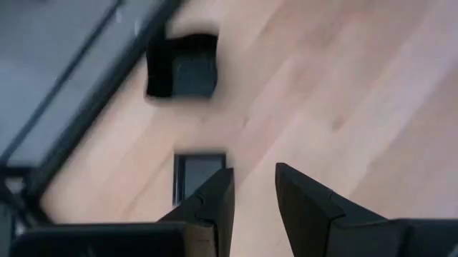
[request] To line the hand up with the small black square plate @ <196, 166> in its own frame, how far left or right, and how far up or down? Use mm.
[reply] left 51, down 76
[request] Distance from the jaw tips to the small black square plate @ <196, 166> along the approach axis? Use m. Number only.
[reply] 0.142
